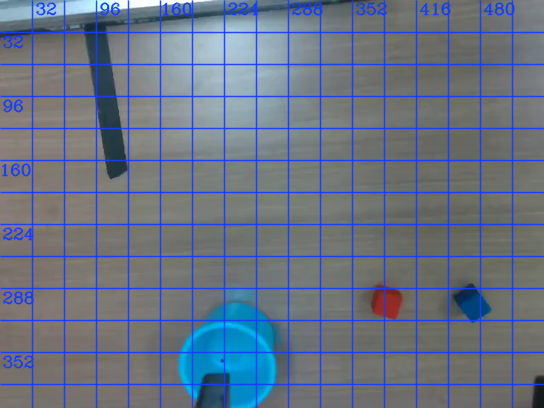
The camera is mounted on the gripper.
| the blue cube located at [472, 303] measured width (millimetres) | 25 |
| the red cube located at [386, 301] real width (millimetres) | 32 |
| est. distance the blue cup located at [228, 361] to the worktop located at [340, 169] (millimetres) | 255 |
